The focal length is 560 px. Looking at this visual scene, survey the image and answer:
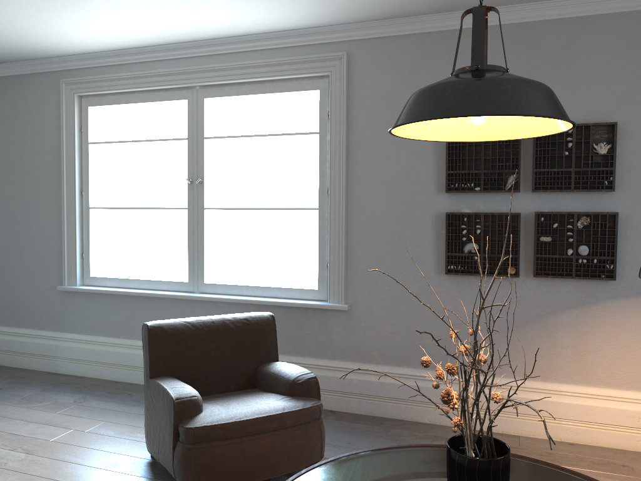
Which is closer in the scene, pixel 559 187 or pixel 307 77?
pixel 559 187

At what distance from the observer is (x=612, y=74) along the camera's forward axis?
337 centimetres

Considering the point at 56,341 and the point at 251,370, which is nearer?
the point at 251,370

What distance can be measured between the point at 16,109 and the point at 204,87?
1.92 meters

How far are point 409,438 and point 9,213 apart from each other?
159 inches

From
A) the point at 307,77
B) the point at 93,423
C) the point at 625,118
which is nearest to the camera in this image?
the point at 625,118

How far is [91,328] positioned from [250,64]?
263 centimetres

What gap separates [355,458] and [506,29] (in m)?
2.82

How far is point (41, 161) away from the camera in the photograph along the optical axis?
493 cm

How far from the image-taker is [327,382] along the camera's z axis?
4034mm

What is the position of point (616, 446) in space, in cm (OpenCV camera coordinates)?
(182, 128, 340)

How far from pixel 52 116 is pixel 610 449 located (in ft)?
16.3

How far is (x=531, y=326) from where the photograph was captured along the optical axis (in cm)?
358

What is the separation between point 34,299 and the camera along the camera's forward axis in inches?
198

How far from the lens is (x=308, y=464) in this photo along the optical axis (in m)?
2.80

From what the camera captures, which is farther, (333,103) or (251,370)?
(333,103)

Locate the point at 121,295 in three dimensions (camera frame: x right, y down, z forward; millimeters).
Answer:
(-1678, 498, 4688)

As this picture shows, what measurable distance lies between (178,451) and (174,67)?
302 cm

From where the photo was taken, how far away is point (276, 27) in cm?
394

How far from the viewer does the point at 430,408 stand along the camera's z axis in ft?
12.4

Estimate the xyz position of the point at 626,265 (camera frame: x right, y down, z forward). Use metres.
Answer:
(1.86, 0.17, 3.38)

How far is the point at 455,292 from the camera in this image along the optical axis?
3738 mm

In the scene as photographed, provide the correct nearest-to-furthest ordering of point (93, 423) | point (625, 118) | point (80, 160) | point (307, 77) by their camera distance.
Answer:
point (625, 118) → point (93, 423) → point (307, 77) → point (80, 160)
